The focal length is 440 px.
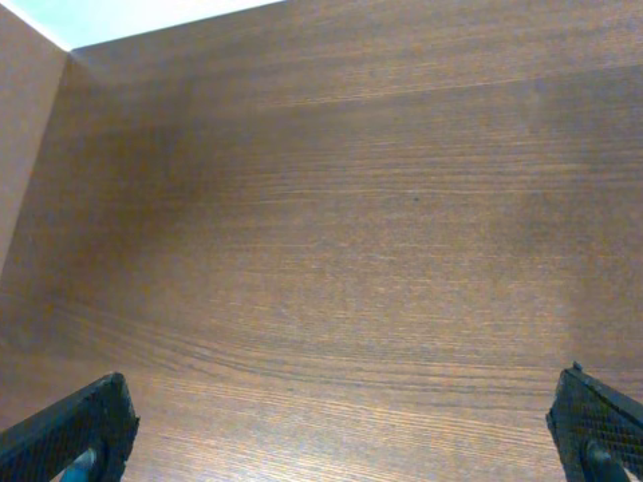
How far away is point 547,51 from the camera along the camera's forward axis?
0.366m

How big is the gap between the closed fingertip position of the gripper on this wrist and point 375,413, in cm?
26.8

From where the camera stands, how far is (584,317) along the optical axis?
0.982ft

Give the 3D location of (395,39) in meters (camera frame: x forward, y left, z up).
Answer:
(0.434, -0.075, 0.203)

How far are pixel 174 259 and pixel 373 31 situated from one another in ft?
1.035

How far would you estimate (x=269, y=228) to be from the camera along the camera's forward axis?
0.430 metres

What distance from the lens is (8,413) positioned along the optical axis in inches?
19.76

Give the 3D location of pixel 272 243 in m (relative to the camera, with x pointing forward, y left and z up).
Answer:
(0.423, 0.046, -0.002)

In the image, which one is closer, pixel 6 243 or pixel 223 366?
pixel 223 366

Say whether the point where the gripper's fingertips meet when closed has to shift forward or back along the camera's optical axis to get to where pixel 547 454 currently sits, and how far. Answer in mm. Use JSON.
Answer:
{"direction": "forward", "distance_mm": 191}

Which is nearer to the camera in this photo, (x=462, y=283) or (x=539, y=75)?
(x=462, y=283)

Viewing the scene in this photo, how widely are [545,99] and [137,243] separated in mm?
435

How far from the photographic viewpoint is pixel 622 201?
0.310 meters

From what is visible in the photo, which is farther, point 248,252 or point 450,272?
point 248,252

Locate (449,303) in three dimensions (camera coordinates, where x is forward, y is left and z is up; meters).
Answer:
(0.341, -0.102, -0.050)

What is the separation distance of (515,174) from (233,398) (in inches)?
12.25

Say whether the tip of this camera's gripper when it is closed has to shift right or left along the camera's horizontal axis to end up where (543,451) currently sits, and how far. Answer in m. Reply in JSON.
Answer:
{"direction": "right", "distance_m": 0.148}

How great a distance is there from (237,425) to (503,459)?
220 mm

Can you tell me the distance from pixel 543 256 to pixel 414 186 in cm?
12.1

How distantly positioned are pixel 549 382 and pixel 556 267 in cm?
8.4

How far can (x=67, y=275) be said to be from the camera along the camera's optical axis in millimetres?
526

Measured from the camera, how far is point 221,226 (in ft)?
1.488

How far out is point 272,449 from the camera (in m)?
0.367

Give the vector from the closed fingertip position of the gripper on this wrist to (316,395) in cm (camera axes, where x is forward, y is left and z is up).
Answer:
(26.9, 0.8, -9.5)

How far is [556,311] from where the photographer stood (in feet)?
1.011

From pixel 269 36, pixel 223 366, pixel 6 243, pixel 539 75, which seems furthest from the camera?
pixel 6 243

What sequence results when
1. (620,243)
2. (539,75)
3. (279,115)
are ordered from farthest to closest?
1. (279,115)
2. (539,75)
3. (620,243)
